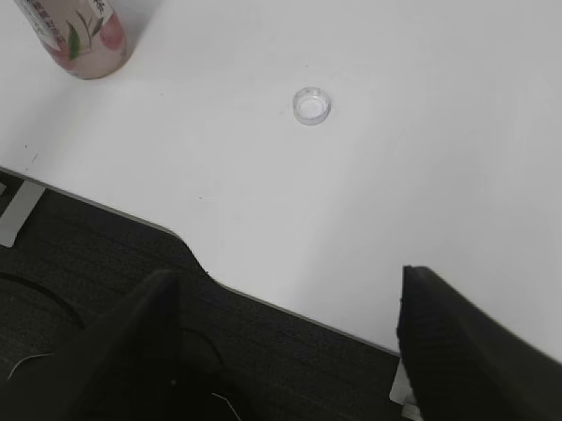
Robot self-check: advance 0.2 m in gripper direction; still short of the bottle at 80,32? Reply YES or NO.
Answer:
YES
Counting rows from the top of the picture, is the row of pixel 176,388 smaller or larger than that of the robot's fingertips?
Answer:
larger
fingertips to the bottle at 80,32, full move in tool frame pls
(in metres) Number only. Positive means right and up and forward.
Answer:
[-0.152, 0.049, 0.274]
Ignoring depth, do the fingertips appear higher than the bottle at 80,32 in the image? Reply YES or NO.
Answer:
NO
